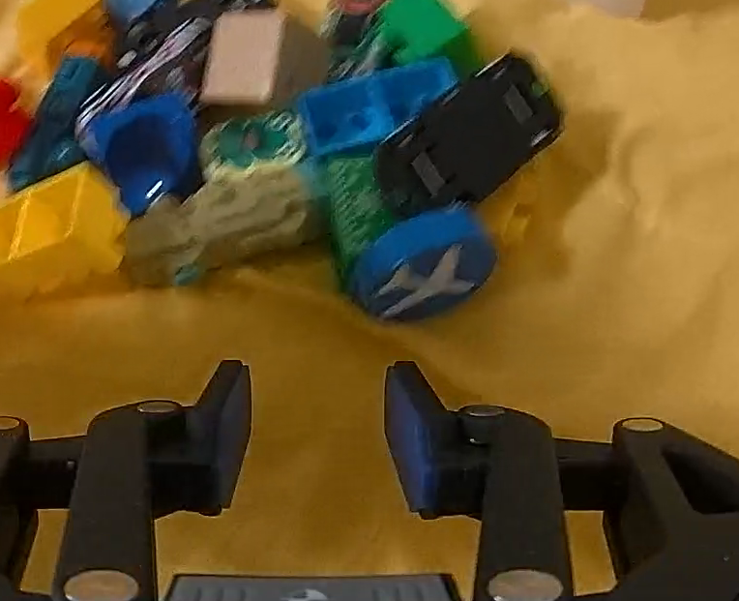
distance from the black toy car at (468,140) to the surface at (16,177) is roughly 13.9 centimetres
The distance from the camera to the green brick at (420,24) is 21.5 centimetres.
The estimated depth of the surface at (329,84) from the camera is 22.4 centimetres.
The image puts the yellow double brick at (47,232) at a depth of 18.1 centimetres.
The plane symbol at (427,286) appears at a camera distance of 18.0 centimetres.
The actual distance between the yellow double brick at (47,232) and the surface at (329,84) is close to 10.0 centimetres.
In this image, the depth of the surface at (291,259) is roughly 20.1 centimetres.
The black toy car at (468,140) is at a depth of 18.6 centimetres.
